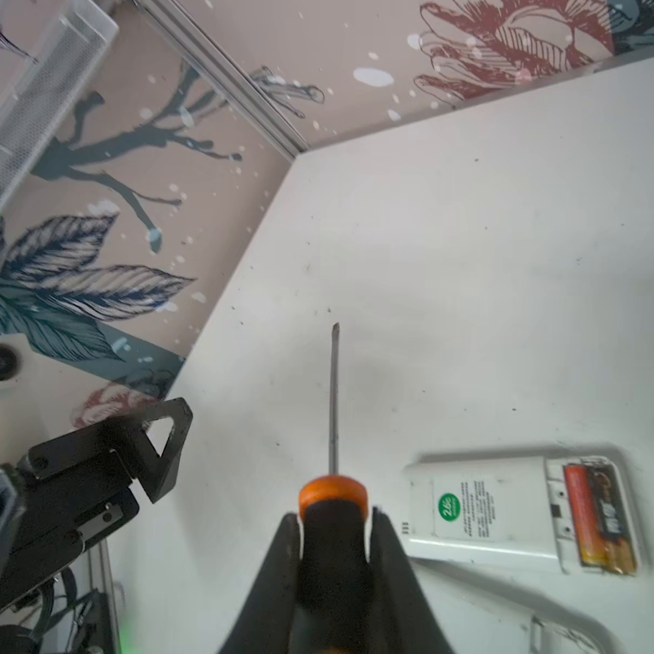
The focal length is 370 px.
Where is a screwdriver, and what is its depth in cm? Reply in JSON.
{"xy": [335, 584], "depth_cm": 6.9}
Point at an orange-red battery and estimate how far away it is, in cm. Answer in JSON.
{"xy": [583, 507], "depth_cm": 18.8}
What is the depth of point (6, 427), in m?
0.226
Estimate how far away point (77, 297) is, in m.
0.612
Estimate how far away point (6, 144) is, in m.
0.499
